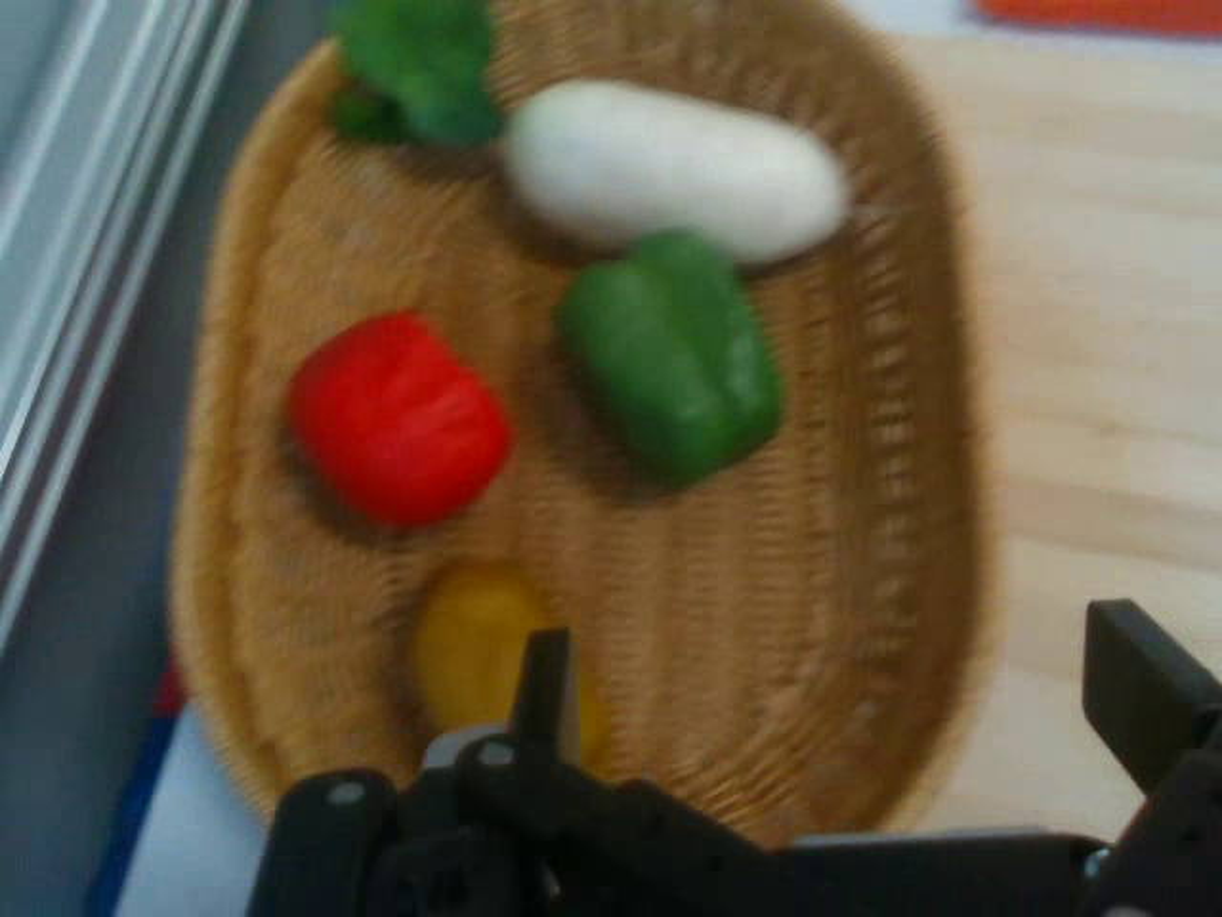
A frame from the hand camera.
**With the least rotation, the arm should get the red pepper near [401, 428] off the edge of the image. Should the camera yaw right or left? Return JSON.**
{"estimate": "right"}

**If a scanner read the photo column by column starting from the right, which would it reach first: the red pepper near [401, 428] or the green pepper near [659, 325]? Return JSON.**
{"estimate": "the green pepper"}

